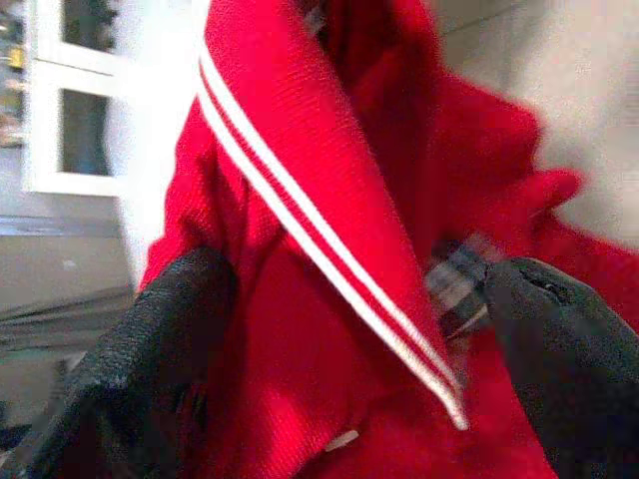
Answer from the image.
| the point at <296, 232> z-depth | 9.3 cm |
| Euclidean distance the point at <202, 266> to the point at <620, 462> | 7.9 cm |
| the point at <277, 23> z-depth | 8.9 cm |
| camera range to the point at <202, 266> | 8.5 cm |
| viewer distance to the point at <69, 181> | 102.8 cm |
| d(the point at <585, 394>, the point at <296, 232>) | 6.3 cm |
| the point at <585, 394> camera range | 6.6 cm |
